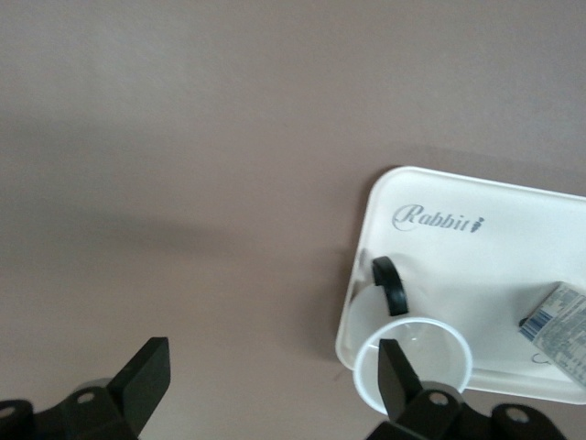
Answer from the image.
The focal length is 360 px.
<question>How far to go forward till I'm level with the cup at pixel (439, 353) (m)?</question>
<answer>0.156 meters.</answer>
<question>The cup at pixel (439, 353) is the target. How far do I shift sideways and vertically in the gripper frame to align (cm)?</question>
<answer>Right: 14.3 centimeters, then down: 7.1 centimeters.</answer>
